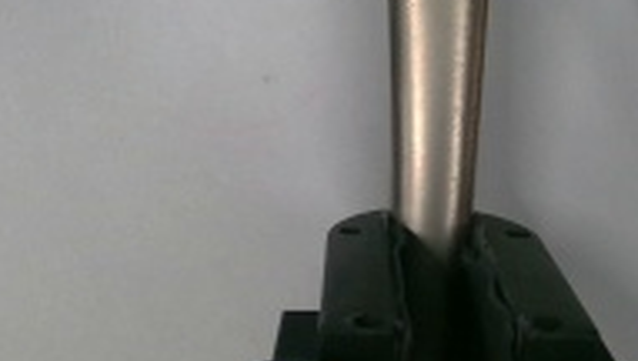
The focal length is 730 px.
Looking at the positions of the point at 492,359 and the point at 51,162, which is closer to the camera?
the point at 492,359

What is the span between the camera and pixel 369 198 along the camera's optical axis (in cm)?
11.8

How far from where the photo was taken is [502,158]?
11.6 cm

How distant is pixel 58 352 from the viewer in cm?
12.5

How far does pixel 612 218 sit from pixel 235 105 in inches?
2.51

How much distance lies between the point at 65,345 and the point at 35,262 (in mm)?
15

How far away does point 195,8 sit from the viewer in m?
0.122

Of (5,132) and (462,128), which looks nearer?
(462,128)

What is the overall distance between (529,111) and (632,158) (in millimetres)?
18

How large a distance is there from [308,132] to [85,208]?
0.040m

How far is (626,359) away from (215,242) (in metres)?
0.070

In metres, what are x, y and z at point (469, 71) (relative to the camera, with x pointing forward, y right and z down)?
(0.086, 0.018, -0.013)

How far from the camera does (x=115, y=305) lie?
123 millimetres

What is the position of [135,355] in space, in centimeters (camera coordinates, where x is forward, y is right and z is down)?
(12.3, -3.1, 3.0)

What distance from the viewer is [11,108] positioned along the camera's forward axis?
4.94 inches

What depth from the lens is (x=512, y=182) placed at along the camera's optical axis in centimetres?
11.5

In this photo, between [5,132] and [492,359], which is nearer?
[492,359]

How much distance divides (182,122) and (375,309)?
6.0 cm

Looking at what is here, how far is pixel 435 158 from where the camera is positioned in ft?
0.300

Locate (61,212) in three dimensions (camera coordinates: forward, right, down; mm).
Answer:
(125, -43, 6)

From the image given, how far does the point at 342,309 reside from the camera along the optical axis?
0.074 meters
